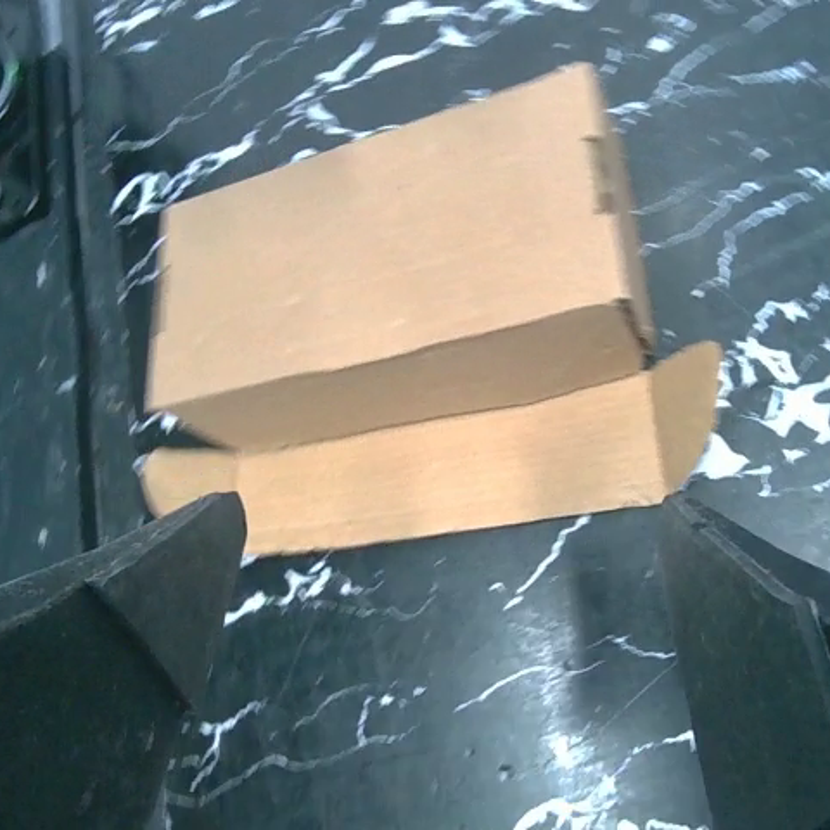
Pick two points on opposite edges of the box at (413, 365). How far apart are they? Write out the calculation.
Actual size ≈ 15.0 cm
Endpoints: (338, 150), (471, 528)
Apparent size = √((471 − 338)² + (528 − 150)²) = 401 px
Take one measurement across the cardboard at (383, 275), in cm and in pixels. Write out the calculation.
Actual size ≈ 10.7 cm
Endpoints: (347, 146), (425, 421)
Apparent size = √((425 − 347)² + (421 − 146)²) = 286 px
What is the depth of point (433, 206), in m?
0.259
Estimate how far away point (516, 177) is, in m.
0.250
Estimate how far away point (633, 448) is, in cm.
26.3
